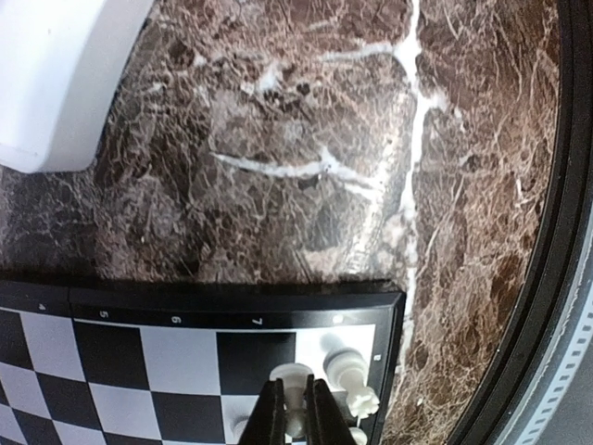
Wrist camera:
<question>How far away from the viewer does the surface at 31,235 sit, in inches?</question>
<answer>~4.6 inches</answer>
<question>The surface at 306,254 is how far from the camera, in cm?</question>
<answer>~13.3 centimeters</answer>
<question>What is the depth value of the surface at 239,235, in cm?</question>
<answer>~12.9 centimeters</answer>
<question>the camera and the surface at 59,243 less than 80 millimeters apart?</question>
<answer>No</answer>
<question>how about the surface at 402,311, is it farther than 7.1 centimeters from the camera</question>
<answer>Yes</answer>
